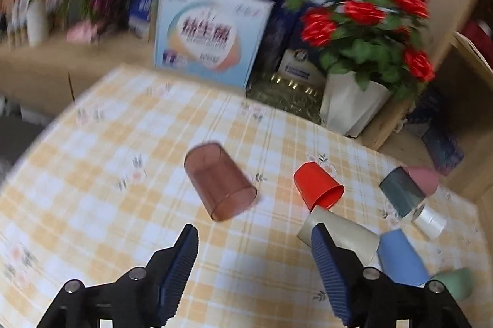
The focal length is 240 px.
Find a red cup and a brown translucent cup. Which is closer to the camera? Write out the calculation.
Red cup: pixel (318, 189), depth ~ 34.0 cm
Brown translucent cup: pixel (226, 192), depth ~ 27.5 cm
Depths: 27.5 < 34.0
Closer to the camera: brown translucent cup
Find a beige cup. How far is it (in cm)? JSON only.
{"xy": [346, 232], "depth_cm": 28.7}
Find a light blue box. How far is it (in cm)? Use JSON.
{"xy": [209, 32], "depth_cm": 50.4}
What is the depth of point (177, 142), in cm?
38.9
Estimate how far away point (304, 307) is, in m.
0.265
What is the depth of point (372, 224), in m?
0.391
